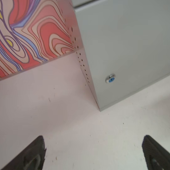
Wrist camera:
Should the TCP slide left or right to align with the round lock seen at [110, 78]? right
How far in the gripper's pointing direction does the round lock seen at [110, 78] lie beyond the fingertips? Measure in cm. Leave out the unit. 15.6
